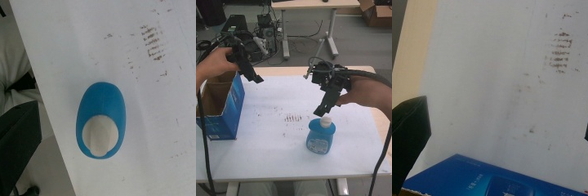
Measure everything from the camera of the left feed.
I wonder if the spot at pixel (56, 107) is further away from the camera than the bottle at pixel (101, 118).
Yes.
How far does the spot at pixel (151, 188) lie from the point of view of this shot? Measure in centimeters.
35.3 cm.
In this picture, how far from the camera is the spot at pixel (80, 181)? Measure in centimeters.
35.9 cm.
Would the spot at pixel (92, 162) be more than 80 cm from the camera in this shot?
No.
